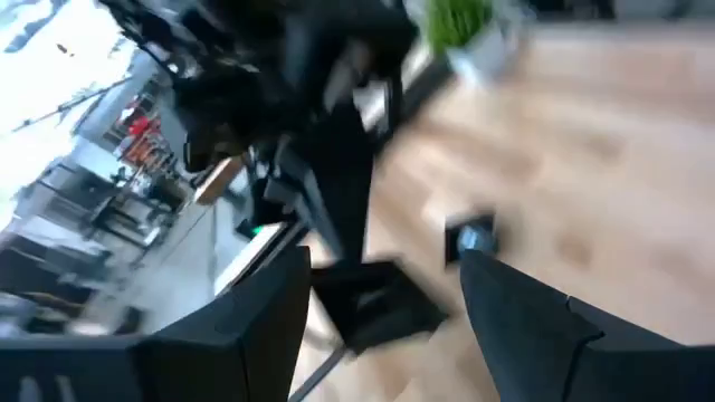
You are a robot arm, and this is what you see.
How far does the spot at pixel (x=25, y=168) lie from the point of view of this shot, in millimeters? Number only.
3681
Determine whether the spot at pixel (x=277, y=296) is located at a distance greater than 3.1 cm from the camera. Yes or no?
yes
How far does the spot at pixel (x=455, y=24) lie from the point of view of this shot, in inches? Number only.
23.1
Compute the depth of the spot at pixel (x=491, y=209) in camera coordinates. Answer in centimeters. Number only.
42.1
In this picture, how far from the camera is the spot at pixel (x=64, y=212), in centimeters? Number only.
386.0
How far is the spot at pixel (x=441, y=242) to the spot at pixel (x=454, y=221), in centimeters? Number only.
3.1
